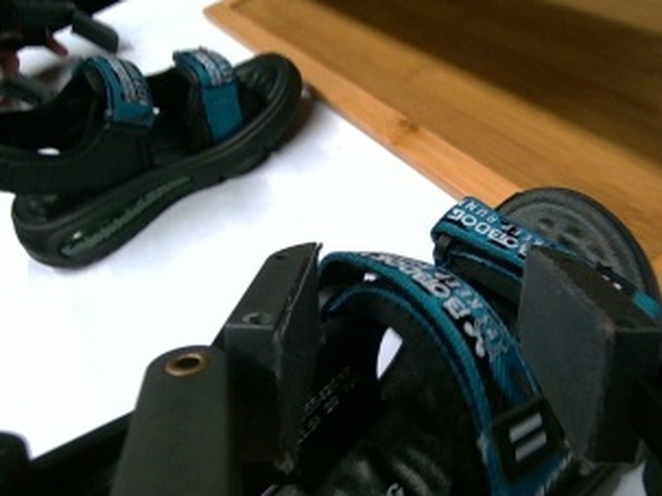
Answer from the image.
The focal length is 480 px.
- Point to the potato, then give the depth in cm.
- I can't find the potato in this picture.
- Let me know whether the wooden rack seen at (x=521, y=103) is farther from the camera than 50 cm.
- nope
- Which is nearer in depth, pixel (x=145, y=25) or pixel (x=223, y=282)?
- Pixel (x=223, y=282) is closer.
